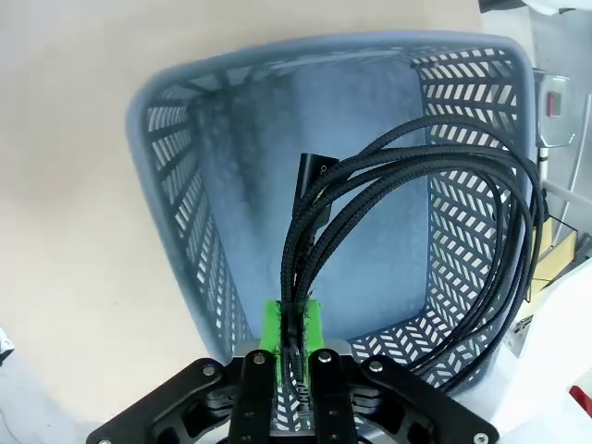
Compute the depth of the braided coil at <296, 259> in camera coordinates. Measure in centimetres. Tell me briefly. The braided coil at <296, 259> sits 13.7 centimetres from the camera.
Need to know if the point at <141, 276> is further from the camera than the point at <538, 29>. Nope.
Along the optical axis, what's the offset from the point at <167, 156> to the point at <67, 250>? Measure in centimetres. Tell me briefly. The point at <67, 250> is farther from the camera than the point at <167, 156> by 9.7 centimetres.
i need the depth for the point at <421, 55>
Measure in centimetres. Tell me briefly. The depth of the point at <421, 55> is 20.2 centimetres.
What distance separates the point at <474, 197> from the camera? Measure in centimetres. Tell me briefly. The point at <474, 197> lies at roughly 23.6 centimetres from the camera.
